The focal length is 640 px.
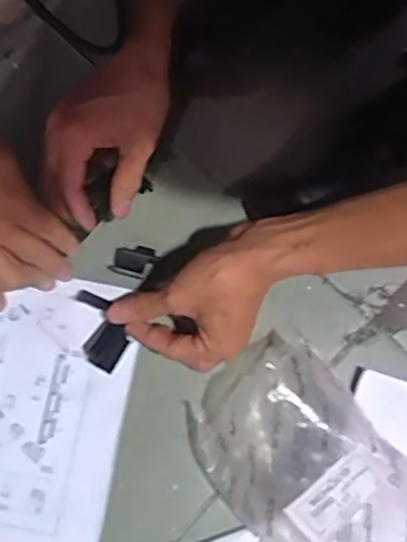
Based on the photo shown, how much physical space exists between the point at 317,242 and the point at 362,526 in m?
0.20

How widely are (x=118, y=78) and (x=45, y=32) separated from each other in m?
0.17

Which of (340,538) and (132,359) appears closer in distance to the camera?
(340,538)

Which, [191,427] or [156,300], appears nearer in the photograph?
[156,300]

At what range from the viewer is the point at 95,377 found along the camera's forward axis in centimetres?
50.8

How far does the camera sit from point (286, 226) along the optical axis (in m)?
0.43

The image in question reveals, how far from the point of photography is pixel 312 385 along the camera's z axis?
466mm

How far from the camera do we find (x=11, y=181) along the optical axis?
419 mm

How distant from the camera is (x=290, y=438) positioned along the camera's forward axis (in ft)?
1.49

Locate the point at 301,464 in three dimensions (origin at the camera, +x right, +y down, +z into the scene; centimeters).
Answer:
(6.6, 13.1, 45.2)

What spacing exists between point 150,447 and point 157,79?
285mm

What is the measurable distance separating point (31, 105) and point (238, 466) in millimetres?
360

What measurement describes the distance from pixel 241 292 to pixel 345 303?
0.14 metres

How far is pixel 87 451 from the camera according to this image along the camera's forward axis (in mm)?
495

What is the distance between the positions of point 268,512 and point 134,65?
32.7cm

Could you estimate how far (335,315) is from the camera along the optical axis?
54.5 cm

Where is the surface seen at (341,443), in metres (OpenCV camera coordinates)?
(0.095, 0.118, 0.459)

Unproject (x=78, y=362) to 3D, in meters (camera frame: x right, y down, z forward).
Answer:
(-0.100, 0.072, 0.510)

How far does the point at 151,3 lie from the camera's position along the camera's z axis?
0.43m

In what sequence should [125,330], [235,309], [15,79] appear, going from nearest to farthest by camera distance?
[235,309] < [125,330] < [15,79]

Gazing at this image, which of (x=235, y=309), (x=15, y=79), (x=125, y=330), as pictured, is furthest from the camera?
(x=15, y=79)

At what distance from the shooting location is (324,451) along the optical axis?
45.4 centimetres

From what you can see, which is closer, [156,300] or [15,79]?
[156,300]
